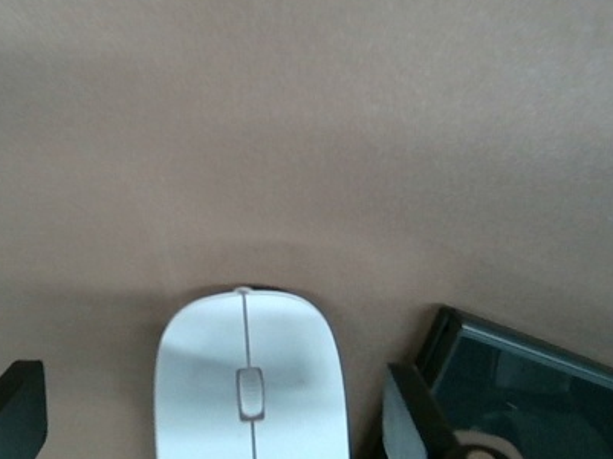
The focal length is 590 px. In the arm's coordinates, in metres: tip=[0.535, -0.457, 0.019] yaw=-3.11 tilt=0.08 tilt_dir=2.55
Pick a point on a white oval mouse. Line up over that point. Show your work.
White oval mouse: pixel (252, 441)
Where the gripper would land: (215, 394)
Error right in the picture ≈ 0.011 m
Error up in the picture ≈ -0.013 m
Picture right, in the arm's axes = (cos(yaw), sin(yaw)) = (cos(-3.11), sin(-3.11)) = (-1.000, -0.032)
Picture up, in the arm's axes = (-sin(yaw), cos(yaw)) = (0.032, -1.000)
Move = error right · picture right + error up · picture up = 0.011 · (-1.000, -0.032) + (-0.013) · (0.032, -1.000) = (-0.011, 0.013) m
New position = tip + move = (0.535, -0.457) + (-0.011, 0.013) = (0.524, -0.444) m
Distance to move = √((-0.011)² + 0.013²) = 0.017 m
Lined up before the move (within 0.02 m)? 0.017 < 0.02, so yes
